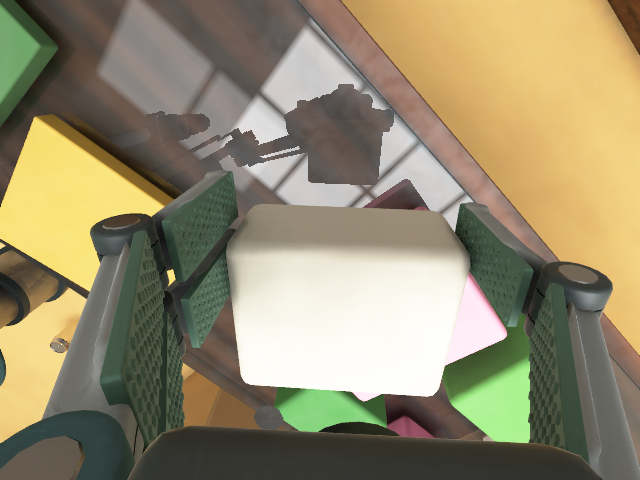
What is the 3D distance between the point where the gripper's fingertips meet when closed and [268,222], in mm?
42

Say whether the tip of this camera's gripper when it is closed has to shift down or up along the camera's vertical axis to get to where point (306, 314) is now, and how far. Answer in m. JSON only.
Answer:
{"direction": "down", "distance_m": 0.041}

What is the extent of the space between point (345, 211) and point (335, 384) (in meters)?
0.10

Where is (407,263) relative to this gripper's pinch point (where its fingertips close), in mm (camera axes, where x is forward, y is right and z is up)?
(-18, 28, -13)

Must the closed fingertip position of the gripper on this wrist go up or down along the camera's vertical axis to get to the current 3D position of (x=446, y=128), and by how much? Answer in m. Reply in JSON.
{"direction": "up", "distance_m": 0.122}

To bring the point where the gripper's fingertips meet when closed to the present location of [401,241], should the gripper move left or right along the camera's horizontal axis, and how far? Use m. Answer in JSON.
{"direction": "right", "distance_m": 0.026}

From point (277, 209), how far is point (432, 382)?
0.435 ft

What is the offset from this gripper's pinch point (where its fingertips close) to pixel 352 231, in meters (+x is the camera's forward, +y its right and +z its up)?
(-0.003, 0.003, 0.002)

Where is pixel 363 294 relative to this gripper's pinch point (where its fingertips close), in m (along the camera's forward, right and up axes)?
(-0.009, 0.008, -0.029)

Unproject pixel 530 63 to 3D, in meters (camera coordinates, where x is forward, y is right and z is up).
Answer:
(0.874, 0.547, 0.459)

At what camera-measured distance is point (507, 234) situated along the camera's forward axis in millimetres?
142

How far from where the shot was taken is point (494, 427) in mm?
378

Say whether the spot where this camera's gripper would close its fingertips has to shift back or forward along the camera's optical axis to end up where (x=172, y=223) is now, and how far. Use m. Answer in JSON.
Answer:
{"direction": "back", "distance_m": 0.055}

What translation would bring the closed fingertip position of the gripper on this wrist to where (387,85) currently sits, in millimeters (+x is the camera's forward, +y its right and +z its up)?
(186, 59, 164)

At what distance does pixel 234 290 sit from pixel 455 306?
0.364 feet

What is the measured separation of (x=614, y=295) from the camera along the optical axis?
1.16 m

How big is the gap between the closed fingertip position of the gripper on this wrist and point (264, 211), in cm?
5.1

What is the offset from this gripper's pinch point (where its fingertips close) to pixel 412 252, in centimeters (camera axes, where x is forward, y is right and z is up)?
(-1.8, 3.0, -0.8)

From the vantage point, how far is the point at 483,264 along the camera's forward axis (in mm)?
149

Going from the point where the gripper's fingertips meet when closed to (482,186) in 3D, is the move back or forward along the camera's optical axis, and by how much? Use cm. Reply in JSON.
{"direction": "forward", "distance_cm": 22.8}
